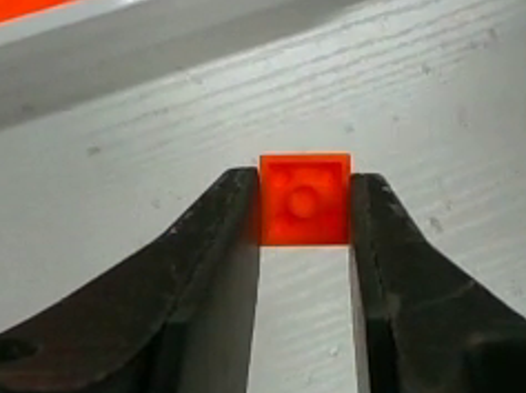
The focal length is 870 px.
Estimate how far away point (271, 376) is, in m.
0.221
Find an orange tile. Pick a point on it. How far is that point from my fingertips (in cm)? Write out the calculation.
Where the fingertips would meet: pixel (317, 191), depth ~ 14.9 cm
Orange tile: pixel (305, 200), depth ~ 14.6 cm
Forward = object depth - fingertip depth = 14.6 - 14.9 = -0.3 cm
Right of the fingertips ~ -0.2 cm
Down from the fingertips ~ 0.1 cm
Distance = sqrt(forward**2 + right**2 + down**2) = sqrt((-0.3)**2 + (-0.2)**2 + 0.1**2) = 0.4 cm
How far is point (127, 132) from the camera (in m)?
0.224
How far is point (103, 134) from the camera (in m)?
0.223
